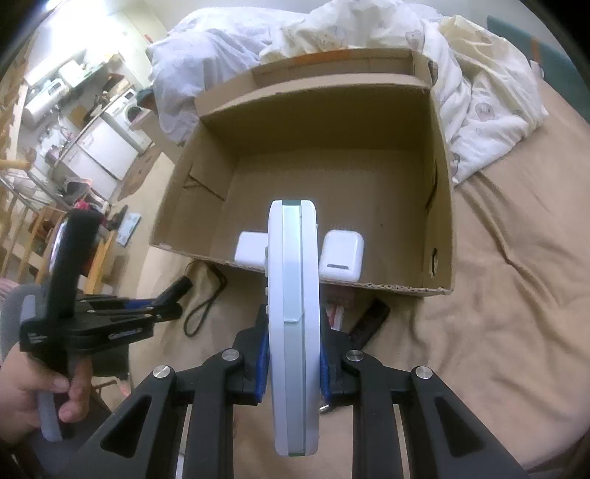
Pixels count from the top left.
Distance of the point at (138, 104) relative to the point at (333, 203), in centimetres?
55.5 centimetres
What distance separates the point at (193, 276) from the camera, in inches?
11.6 inches
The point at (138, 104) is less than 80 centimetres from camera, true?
yes
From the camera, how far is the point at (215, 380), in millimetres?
62 millimetres
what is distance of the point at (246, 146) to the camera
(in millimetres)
301 millimetres
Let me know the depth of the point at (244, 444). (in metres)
0.175 metres
